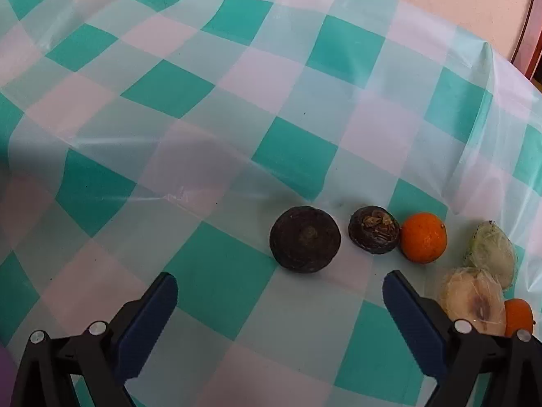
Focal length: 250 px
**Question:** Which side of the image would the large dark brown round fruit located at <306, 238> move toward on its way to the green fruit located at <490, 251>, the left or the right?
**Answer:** Right

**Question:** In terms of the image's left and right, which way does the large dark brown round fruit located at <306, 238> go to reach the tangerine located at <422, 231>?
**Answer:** Right

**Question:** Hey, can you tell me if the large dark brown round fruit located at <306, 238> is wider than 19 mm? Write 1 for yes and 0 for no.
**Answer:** 1

